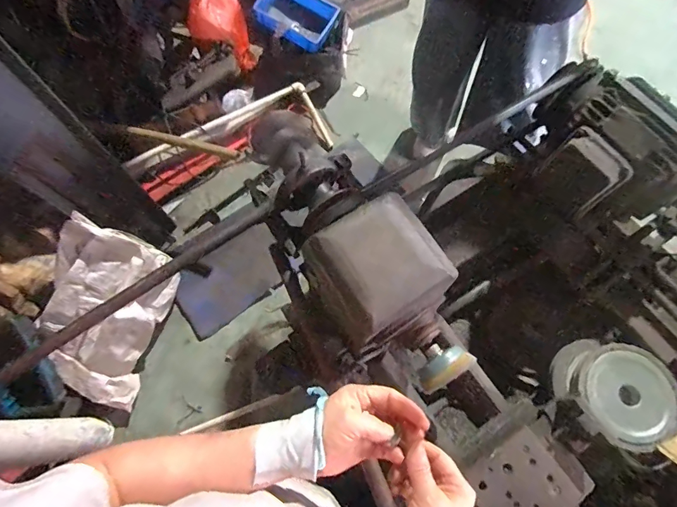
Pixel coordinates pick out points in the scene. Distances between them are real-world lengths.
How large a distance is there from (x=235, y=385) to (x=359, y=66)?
4.975 feet

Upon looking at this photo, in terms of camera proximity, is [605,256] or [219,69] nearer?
[605,256]

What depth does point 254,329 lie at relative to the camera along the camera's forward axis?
142.3 centimetres

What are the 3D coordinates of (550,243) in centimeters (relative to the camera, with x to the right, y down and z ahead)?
(41.4, -1.9, 77.8)

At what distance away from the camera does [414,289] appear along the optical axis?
46.2 centimetres

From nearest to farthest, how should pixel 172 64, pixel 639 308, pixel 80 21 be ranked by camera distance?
1. pixel 639 308
2. pixel 80 21
3. pixel 172 64

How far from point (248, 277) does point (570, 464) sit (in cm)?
115.9

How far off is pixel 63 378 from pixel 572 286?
4.593ft

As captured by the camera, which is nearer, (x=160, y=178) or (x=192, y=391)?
(x=192, y=391)

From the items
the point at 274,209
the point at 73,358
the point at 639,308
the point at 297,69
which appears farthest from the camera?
the point at 297,69

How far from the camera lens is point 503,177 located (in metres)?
0.840

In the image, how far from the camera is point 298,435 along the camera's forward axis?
0.375 meters

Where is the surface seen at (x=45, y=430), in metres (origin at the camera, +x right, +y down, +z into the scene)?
(-0.781, 0.472, 1.064)

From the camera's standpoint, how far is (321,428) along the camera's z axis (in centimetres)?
36.9

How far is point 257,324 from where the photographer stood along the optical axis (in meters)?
1.427

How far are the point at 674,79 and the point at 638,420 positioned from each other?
216.2 cm

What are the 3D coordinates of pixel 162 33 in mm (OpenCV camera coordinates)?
(-714, -894, 1621)

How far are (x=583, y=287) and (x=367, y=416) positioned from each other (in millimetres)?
574

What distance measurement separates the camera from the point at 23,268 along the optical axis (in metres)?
1.334

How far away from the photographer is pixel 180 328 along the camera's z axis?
4.751ft

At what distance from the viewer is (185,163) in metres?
1.670

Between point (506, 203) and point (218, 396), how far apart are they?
45.05 inches

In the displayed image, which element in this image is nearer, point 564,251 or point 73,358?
point 564,251
